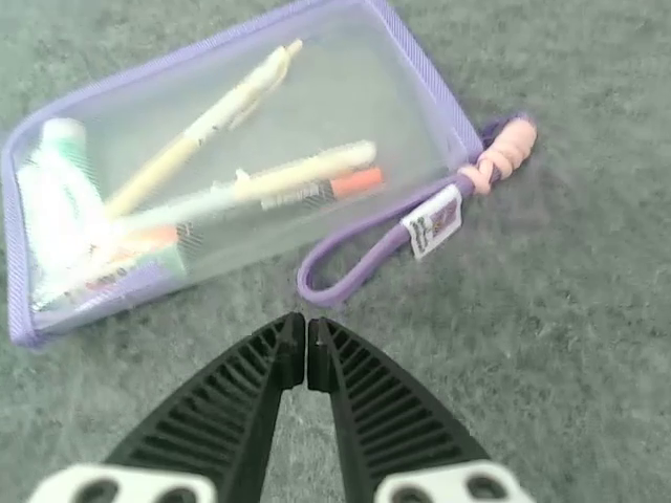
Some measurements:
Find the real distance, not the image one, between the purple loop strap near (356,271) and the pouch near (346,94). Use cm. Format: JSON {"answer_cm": 10.4}
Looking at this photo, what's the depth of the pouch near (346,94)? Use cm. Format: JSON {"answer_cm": 25.8}
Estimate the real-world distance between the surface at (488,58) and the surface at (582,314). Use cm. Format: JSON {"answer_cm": 14.8}
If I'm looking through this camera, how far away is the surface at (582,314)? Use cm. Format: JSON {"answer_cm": 21.0}
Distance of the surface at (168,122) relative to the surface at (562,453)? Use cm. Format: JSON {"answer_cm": 24.6}
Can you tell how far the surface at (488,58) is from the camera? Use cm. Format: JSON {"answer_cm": 26.3}
